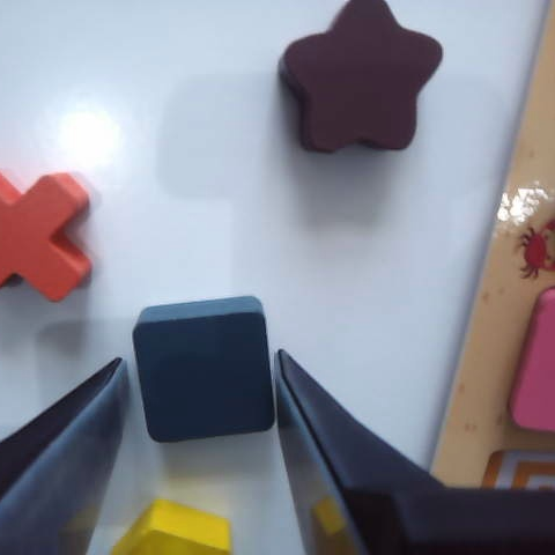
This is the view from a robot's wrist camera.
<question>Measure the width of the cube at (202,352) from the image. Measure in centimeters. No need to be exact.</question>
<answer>About 3 cm across.</answer>
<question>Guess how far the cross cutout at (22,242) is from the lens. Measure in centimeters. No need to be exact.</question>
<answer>Around 11 cm.</answer>
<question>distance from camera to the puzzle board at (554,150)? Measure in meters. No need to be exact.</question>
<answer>0.11 m, roughly.</answer>
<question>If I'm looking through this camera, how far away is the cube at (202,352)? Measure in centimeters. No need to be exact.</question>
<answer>The depth is 12 cm.</answer>
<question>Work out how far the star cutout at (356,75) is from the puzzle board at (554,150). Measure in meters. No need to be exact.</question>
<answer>Looks like 0.05 m.</answer>
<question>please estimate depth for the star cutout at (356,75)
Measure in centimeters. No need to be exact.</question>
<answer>Approximately 11 cm.</answer>
